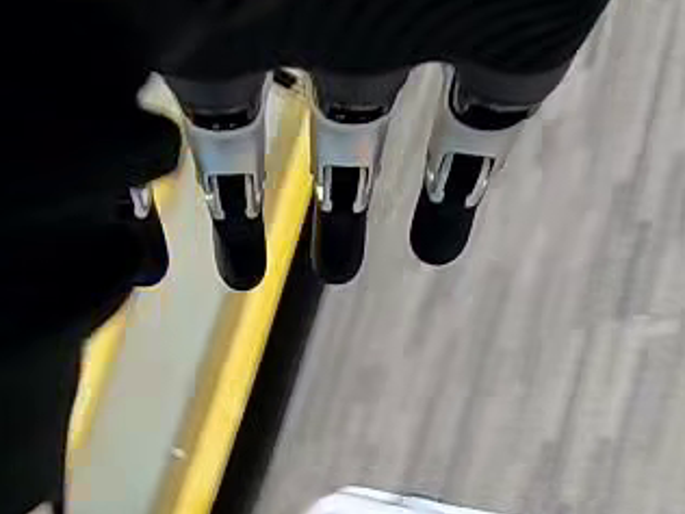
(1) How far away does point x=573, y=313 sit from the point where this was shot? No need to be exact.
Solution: 1.08 m
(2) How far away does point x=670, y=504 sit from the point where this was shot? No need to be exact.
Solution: 0.78 m
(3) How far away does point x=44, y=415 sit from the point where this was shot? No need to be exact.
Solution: 0.06 m
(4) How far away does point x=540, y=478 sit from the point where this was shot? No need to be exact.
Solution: 0.96 m
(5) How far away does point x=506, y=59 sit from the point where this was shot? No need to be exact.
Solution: 0.09 m
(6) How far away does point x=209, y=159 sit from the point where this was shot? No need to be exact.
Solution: 0.16 m
